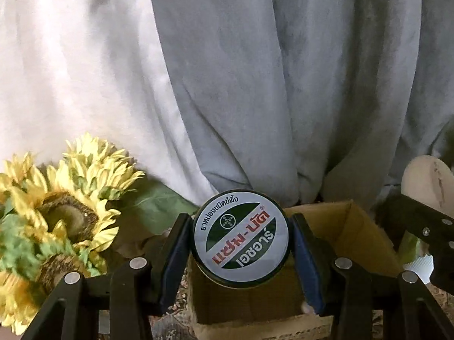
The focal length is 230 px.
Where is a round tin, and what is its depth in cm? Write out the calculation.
Pixel: (240, 241)
Endpoints: (191, 235), (290, 242)
Span in pixels = √((290 - 191)² + (242 - 235)²) = 99 px
True span ≈ 4.5 cm
Depth = focal length · true span / span in pixels = 230 · 4.5 / 99 = 10.5 cm
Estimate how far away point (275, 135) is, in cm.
27.1
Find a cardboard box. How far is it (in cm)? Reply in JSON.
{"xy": [261, 331], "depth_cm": 17.7}
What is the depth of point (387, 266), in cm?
21.8
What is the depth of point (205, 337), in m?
0.175
